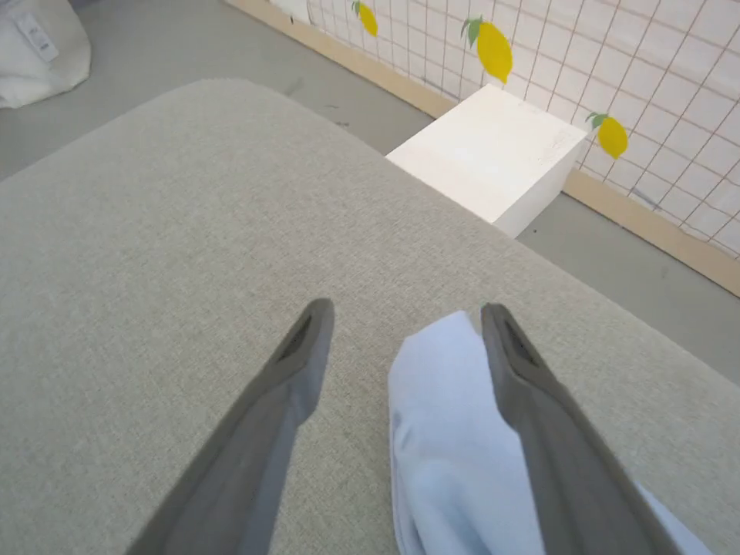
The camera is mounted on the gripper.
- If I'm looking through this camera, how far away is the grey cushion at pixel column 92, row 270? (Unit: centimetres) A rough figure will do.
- 26 centimetres.
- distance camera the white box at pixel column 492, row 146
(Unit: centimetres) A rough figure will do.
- 63 centimetres.
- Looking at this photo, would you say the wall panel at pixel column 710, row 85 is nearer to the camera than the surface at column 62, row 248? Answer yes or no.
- No.
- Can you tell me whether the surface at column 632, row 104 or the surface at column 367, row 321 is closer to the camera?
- The surface at column 367, row 321.
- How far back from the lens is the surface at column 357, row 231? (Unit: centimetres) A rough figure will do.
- 27 centimetres.
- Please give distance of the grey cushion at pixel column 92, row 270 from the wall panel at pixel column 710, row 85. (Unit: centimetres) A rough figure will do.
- 71 centimetres.
